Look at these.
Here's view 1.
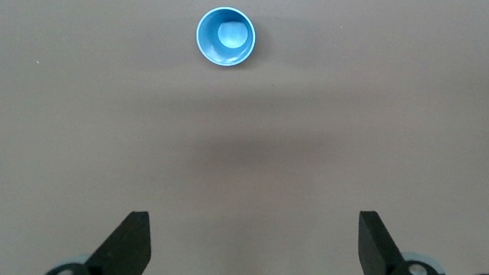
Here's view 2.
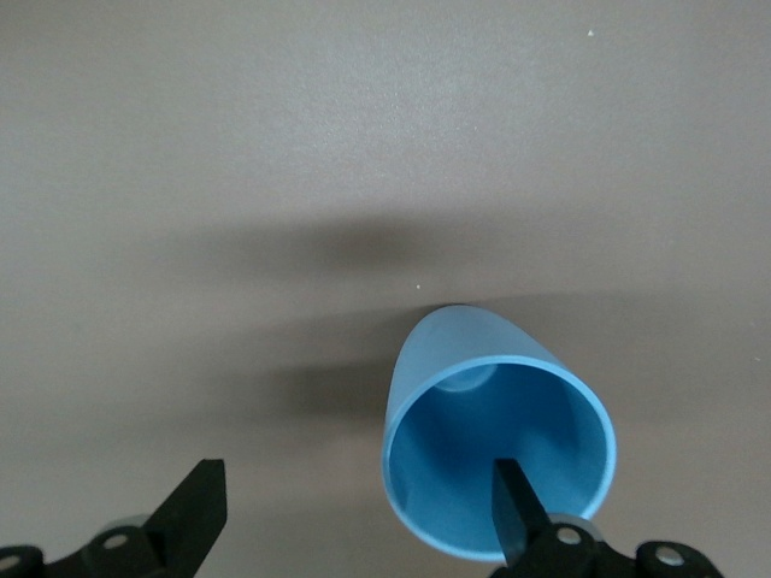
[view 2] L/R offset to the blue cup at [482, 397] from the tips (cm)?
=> right: 6.1 centimetres
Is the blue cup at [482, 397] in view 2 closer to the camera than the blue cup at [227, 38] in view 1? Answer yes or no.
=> yes
